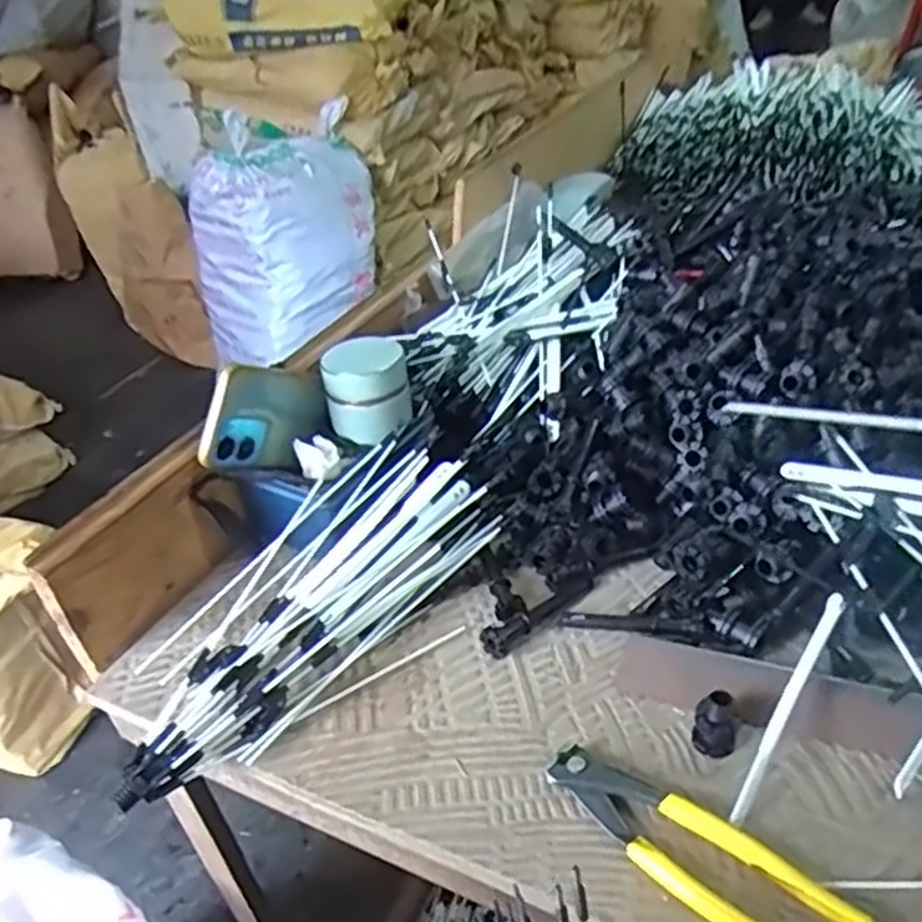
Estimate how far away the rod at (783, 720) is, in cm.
43.8
